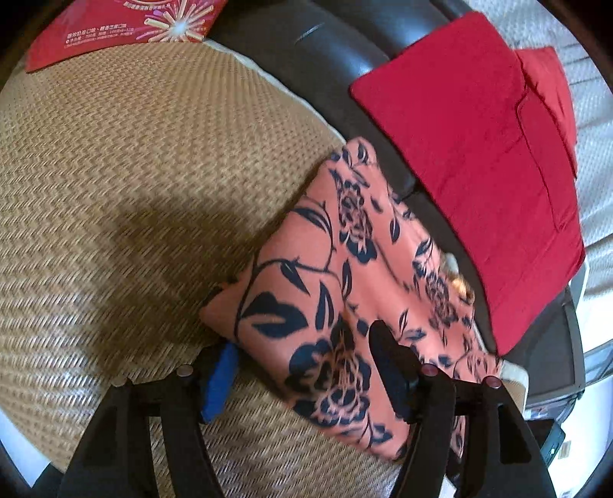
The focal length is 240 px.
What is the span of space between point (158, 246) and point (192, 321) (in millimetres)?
46

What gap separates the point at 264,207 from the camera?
164 millimetres

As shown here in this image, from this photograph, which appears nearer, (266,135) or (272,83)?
(266,135)

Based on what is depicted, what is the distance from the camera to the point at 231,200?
0.148 m

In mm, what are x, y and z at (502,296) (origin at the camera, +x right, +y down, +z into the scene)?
(524, 94, 458)

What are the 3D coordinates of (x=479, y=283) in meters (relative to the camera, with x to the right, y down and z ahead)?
(0.428, 0.054, 0.460)

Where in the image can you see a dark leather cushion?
[326, 50]

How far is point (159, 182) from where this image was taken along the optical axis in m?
0.121

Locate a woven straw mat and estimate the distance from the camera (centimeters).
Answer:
[134, 172], 11.1 centimeters

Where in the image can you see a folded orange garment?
(345,268)

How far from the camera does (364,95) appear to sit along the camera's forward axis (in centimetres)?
31.9

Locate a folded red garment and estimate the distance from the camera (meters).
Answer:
(471,153), 0.337 meters

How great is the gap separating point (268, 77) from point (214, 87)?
0.166 metres

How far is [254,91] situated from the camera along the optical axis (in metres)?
0.227

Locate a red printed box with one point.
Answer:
(114, 27)

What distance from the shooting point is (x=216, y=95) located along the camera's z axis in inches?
7.09

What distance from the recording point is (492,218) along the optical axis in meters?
0.382

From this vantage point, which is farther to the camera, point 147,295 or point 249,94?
point 249,94

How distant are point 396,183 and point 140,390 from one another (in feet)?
1.495

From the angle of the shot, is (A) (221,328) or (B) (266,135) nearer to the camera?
(A) (221,328)

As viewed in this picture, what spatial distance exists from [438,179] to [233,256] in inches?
15.95

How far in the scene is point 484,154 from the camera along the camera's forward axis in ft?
1.093
